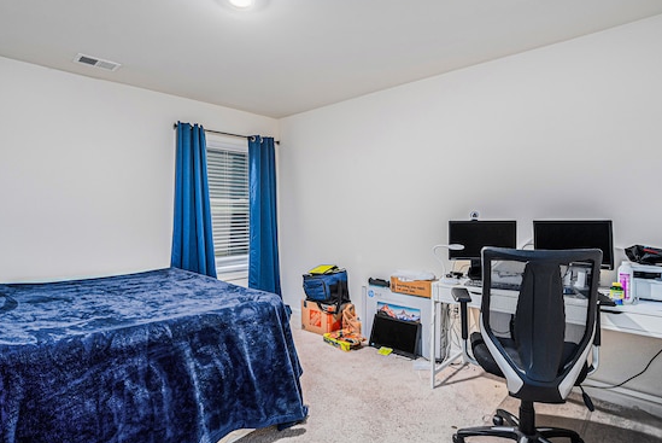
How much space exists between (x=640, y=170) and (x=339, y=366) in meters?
2.50

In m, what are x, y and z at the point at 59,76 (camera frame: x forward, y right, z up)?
(3.18, -2.24, 1.20)

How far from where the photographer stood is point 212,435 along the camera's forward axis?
1.94 m

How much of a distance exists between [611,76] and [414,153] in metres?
1.51

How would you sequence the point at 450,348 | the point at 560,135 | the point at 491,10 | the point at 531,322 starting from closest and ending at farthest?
1. the point at 531,322
2. the point at 491,10
3. the point at 560,135
4. the point at 450,348

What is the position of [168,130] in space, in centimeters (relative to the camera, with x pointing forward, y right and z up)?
(382, -162, 90)

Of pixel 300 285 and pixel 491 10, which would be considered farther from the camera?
pixel 300 285

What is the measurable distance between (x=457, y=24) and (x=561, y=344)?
1.96 m

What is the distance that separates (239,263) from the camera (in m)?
4.42

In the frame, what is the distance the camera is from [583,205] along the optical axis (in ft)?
8.55

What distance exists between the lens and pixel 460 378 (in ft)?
9.35

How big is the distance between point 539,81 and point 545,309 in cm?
189

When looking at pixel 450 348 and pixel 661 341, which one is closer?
pixel 661 341

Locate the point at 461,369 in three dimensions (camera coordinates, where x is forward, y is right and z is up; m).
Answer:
(3.01, 1.03, -1.17)

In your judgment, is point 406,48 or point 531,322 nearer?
point 531,322

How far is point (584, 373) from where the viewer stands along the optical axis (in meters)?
1.77

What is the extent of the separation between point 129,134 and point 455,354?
3553 mm

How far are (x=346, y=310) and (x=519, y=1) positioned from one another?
2.92m

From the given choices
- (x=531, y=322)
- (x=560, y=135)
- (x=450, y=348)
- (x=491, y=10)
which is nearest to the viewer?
(x=531, y=322)

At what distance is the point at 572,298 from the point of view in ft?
5.62

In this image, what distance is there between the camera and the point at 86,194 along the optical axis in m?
3.32

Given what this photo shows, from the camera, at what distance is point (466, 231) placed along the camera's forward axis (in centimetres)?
296

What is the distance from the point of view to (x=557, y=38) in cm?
262
